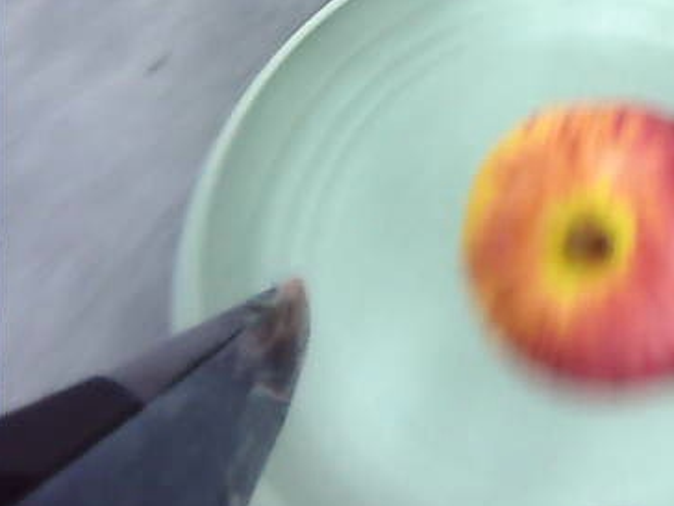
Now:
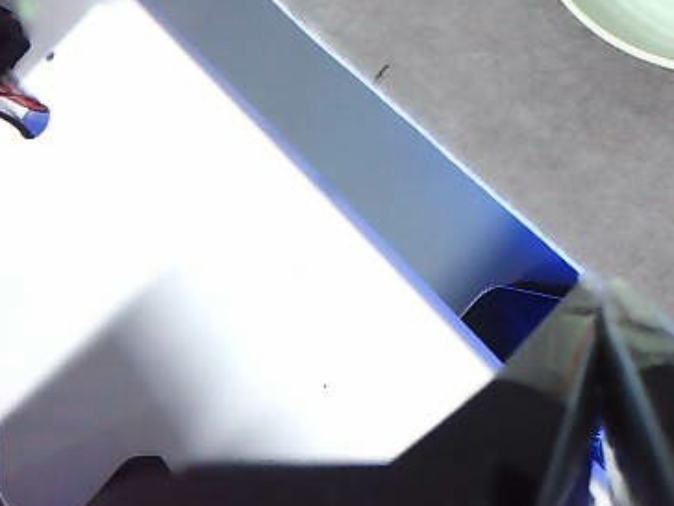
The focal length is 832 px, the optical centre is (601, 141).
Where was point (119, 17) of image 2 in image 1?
out of view
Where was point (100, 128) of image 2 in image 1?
out of view
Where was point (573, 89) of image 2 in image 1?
out of view
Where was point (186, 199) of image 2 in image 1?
out of view
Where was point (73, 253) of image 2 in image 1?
out of view
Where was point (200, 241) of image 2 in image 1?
out of view
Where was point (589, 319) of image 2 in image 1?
on the gripper
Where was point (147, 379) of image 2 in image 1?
out of view
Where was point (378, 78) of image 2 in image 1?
out of view
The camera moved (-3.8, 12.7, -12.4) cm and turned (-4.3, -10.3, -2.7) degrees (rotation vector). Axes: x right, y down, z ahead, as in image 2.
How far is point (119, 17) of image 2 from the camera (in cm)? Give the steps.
Same point in image 1: out of view, so can't triangulate
Depth by eye ≈ 46.5 cm
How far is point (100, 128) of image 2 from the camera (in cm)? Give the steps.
Same point in image 1: out of view, so can't triangulate
Depth by eye ≈ 43.7 cm
